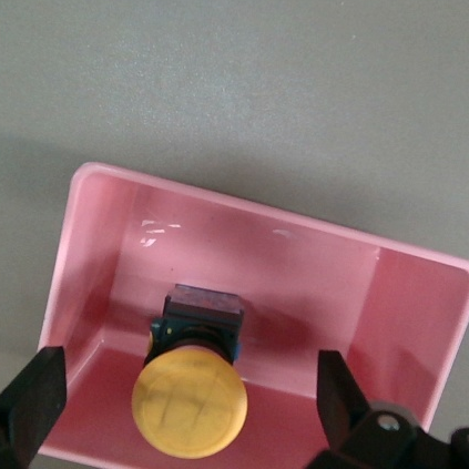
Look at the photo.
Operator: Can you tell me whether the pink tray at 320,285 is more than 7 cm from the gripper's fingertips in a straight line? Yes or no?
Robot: Yes
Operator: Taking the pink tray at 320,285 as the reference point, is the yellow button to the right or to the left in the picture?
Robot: left
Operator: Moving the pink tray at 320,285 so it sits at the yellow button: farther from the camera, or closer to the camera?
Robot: closer
